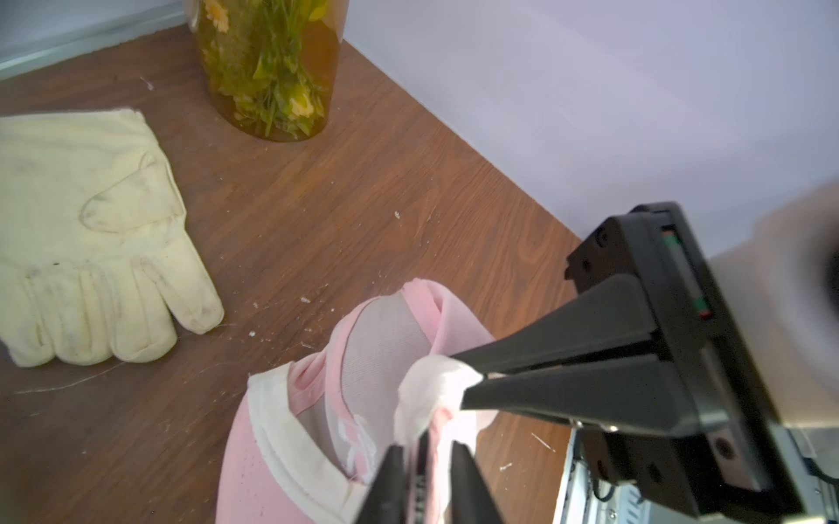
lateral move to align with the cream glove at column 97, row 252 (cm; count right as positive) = -27.4
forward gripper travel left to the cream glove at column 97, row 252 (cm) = 17.3
